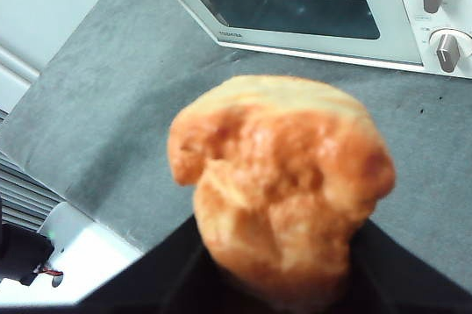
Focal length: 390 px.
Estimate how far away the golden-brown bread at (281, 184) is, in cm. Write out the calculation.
Real span ≈ 4.4 cm
Opposite edges: (170, 127), (360, 226)
Span in the image = √((360 − 170)² + (226 − 127)²) = 214 px
Depth = focal length × real span / span in the image = 390 × 4.4 / 214 = 8.0 cm
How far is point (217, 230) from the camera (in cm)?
7.7
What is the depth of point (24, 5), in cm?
131.8
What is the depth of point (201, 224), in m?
0.08
